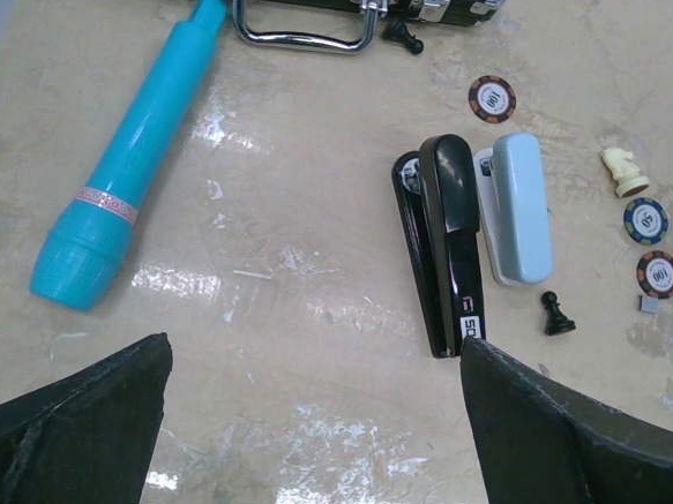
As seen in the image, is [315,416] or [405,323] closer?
[315,416]

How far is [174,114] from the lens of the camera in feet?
1.08

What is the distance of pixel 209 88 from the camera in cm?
36.0

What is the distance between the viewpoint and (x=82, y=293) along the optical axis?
288mm

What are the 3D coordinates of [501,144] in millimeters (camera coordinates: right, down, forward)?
(113, -73, 339)

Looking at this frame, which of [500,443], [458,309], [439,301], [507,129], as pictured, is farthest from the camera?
[507,129]

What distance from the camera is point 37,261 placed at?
0.948ft

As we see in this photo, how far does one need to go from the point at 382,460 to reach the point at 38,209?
0.28 meters

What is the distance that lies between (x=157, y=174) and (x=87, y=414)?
27.2 centimetres

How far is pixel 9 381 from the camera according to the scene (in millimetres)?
307

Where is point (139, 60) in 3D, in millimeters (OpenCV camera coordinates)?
(-140, -136, 355)

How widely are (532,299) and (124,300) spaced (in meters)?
0.29

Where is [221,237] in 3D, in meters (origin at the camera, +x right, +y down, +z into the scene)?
(-0.080, -0.010, 0.344)

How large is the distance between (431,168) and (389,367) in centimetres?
14.0

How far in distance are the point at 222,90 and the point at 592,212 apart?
0.30 metres

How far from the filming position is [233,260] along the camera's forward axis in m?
0.34

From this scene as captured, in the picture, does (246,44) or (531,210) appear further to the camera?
(246,44)

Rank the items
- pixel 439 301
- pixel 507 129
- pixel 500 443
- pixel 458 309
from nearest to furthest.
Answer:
1. pixel 500 443
2. pixel 458 309
3. pixel 439 301
4. pixel 507 129

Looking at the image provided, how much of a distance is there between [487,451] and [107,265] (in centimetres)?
25.1

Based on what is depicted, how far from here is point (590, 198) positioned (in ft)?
1.31

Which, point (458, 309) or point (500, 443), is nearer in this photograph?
point (500, 443)

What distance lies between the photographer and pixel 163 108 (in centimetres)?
32.1

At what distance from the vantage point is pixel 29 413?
86 mm
